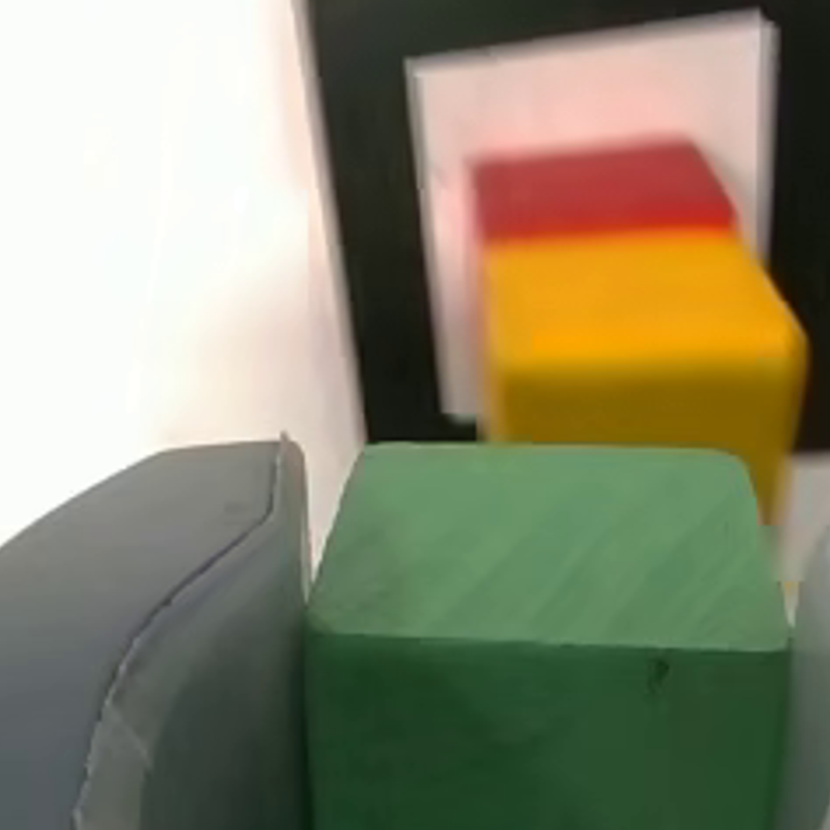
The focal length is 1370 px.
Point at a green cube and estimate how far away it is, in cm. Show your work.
Position in the image: (544, 625)
Endpoints: (309, 716), (782, 716)
Apparent size = 782 − 309 = 473 px
Actual size ≈ 3.8 cm
Distance from the camera = focal length × actual size / apparent size = 1370 × 3.8 / 473 = 11.0 cm
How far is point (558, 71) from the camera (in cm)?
24.0
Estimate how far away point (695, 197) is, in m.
0.224
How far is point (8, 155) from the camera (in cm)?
25.3
